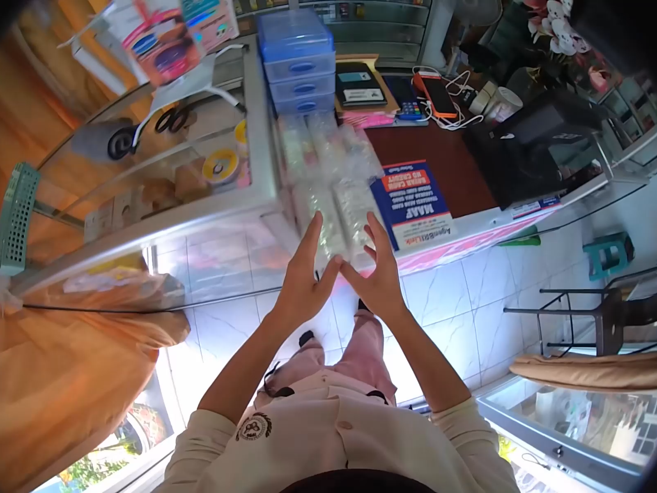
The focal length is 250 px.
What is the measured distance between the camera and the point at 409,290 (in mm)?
1267

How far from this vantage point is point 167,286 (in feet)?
3.71

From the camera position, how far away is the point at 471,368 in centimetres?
113.5

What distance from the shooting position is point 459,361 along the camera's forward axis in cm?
115.5

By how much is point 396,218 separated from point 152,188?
0.53 m

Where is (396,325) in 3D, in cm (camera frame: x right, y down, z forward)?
(9.4, 10.6, 32.5)

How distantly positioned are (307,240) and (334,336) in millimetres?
978

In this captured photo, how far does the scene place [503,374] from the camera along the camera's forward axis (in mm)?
1060

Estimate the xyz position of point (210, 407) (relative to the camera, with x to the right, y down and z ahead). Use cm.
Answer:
(-17.5, 23.8, 29.0)

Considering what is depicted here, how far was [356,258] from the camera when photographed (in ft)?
1.58

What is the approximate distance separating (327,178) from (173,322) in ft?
4.00

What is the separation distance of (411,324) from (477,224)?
33.9 cm

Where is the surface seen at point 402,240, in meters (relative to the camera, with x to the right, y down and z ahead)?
(0.154, -0.015, 0.507)

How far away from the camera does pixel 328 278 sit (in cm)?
32.5

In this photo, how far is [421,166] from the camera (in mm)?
558

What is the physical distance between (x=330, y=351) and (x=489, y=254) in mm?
1066

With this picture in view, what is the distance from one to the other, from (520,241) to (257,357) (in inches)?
63.62

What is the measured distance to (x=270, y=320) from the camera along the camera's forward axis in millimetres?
321
